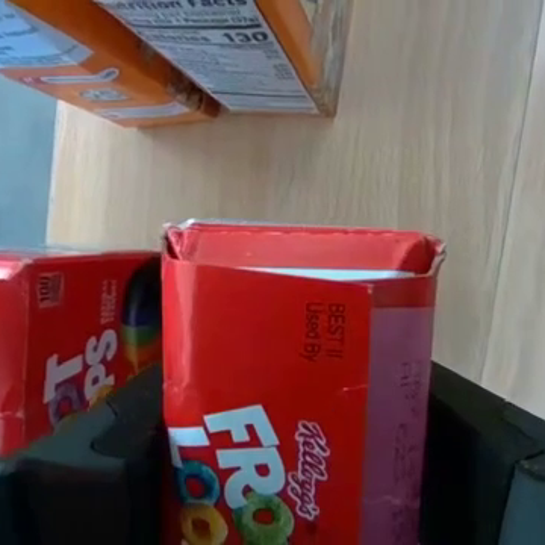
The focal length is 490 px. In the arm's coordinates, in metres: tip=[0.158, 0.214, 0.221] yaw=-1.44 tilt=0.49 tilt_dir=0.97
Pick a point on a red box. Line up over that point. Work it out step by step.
Red box: pixel (298, 303)
Where the gripper would land: (295, 362)
Offset right in the picture: about 0.013 m
Offset up in the picture: about 0.016 m
Picture right, in the arm's axes = (cos(yaw), sin(yaw)) = (cos(-1.44), sin(-1.44)) = (0.130, -0.991)
Picture up, in the arm's axes = (-sin(yaw), cos(yaw)) = (0.991, 0.130)
Move = offset right * picture right + offset up * picture up = 0.013 * (0.130, -0.991) + 0.016 * (0.991, 0.130) = (0.018, -0.011) m
Target = tip + move = (0.158, 0.214) + (0.018, -0.011) = (0.176, 0.203) m
Length of the move = sqrt(0.018^2 + (-0.011)^2) = 0.021 m
Lined up already (within 0.02 m)? 0.021 >= 0.02, so no
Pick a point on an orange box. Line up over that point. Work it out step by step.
Orange box: pixel (50, 43)
Where the gripper would land: (295, 362)
Offset right in the picture: about -0.060 m
Offset up in the picture: about 0.076 m
Picture right, in the arm's axes = (cos(yaw), sin(yaw)) = (cos(-1.44), sin(-1.44)) = (0.130, -0.991)
Picture up, in the arm's axes = (-sin(yaw), cos(yaw)) = (0.991, 0.130)
Move = offset right * picture right + offset up * picture up = -0.060 * (0.130, -0.991) + 0.076 * (0.991, 0.130) = (0.068, 0.069) m
Target = tip + move = (0.158, 0.214) + (0.068, 0.069) = (0.226, 0.283) m
Length of the move = sqrt(0.068^2 + 0.069^2) = 0.097 m
Lined up already (within 0.02 m)? 0.097 >= 0.02, so no
